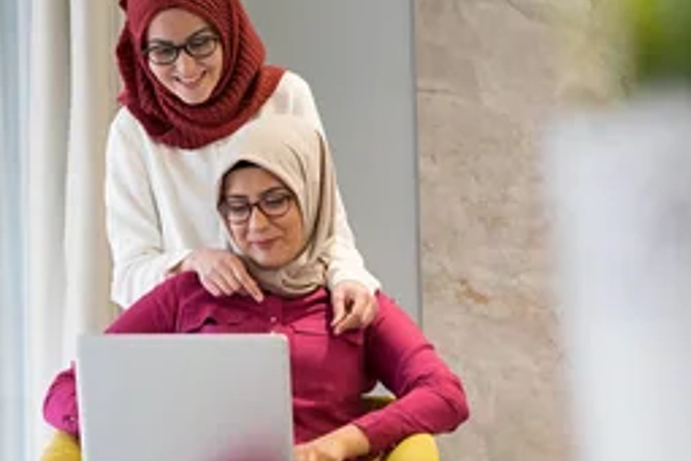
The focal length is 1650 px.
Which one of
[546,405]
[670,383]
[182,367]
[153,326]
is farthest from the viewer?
[546,405]

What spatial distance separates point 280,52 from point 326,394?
4.99 ft

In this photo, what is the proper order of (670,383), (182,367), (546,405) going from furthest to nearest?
(546,405), (182,367), (670,383)

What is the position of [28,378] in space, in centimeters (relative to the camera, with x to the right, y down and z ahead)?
(-65, 30, 341)

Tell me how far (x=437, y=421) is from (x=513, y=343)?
1275 mm

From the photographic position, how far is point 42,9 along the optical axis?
349cm

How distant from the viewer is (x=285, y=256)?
266cm

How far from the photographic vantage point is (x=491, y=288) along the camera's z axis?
3872 mm

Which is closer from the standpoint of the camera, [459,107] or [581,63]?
[581,63]

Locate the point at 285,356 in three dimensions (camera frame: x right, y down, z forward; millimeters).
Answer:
(-81, 173, 2256)

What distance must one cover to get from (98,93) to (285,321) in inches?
39.0

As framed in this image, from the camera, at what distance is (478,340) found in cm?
386

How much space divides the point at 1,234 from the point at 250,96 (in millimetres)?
742

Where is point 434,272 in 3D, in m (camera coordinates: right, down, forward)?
(0.21, 0.10, 3.89)

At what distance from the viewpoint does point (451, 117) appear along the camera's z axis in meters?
3.92

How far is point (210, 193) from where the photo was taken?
9.74ft

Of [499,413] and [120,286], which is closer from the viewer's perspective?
[120,286]

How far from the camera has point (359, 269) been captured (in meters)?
2.78

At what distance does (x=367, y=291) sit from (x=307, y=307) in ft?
0.34

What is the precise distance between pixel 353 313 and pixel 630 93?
2295 mm

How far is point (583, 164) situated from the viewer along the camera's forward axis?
1.27 feet

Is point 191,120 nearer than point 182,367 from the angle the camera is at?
No

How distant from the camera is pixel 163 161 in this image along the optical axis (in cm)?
298
